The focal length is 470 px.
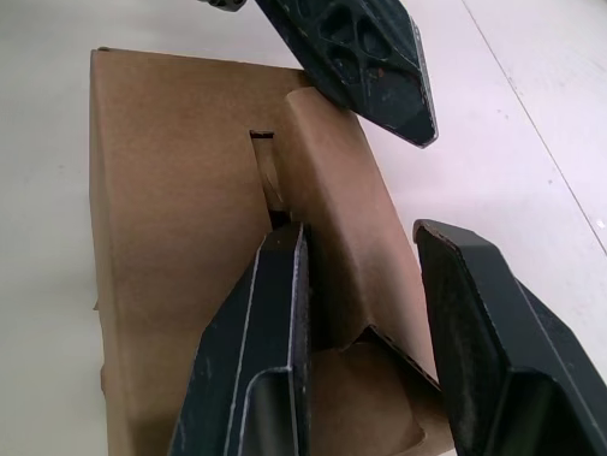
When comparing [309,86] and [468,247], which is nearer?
[468,247]

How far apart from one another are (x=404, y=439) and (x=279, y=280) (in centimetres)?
4.2

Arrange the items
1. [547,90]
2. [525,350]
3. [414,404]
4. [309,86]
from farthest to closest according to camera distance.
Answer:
[547,90] → [309,86] → [414,404] → [525,350]

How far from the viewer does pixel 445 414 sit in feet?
0.295

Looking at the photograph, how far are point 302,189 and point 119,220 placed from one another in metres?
0.040

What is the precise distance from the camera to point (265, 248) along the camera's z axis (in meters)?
0.082

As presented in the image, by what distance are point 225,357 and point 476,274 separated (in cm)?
3.9

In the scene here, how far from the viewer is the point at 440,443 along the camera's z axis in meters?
0.090

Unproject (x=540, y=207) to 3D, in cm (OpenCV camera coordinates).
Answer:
(12.3, -1.1, 24.2)

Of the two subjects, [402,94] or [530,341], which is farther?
[402,94]

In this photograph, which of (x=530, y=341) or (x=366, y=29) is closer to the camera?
(x=530, y=341)

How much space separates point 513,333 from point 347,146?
0.212ft

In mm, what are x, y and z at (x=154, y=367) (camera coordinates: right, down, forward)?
(-25, 24, 80)

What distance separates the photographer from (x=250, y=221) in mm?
103

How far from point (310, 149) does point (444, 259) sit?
43 mm

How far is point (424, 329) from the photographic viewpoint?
0.307 feet

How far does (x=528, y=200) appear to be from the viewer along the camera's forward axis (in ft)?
0.791

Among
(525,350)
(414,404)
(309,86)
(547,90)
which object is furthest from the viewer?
(547,90)

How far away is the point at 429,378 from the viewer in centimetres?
8.9

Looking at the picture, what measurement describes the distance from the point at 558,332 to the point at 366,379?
0.037 m

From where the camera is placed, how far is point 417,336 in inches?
3.60

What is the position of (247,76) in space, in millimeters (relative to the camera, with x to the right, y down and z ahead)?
(-15, -40, 124)

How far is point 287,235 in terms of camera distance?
89mm
